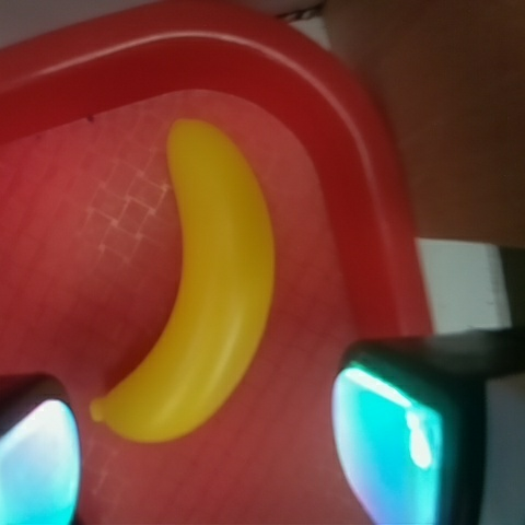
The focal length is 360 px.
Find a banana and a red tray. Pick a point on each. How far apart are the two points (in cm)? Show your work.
Banana: at (203, 350), depth: about 10.5 cm
Red tray: at (28, 245), depth: about 11.5 cm
Offset across the image: about 6.5 cm
Depth offset = 11.5 - 10.5 = 1.0 cm
Straight-line distance = sqrt(offset across the image^2 + depth offset^2) = sqrt(6.5^2 + 1.0^2) = 6.6 cm
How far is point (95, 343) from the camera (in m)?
0.12
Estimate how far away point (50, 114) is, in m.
0.11
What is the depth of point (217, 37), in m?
0.10
